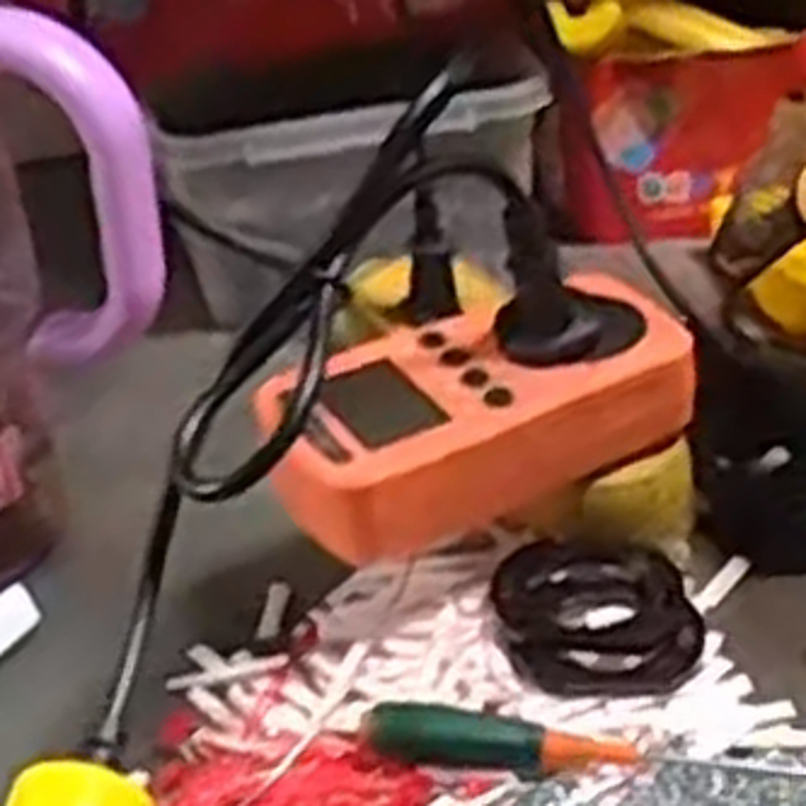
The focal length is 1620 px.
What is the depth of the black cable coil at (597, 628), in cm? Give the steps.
Opposite edges: (494, 617), (704, 617)
Real size ~ 6.3 cm
Size in pixels = 704 - 494 = 210 px
Depth = focal length * real size / size in pixels = 1620 * 6.3 / 210 = 48.6 cm
